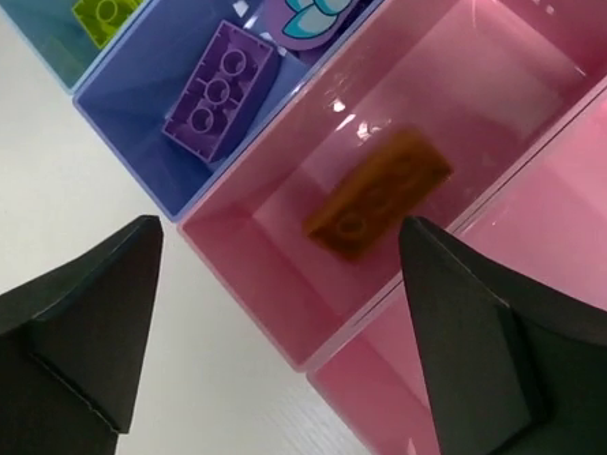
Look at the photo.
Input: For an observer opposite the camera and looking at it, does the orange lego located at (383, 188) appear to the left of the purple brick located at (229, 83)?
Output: Yes
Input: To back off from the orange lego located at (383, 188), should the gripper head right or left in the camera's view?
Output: Left
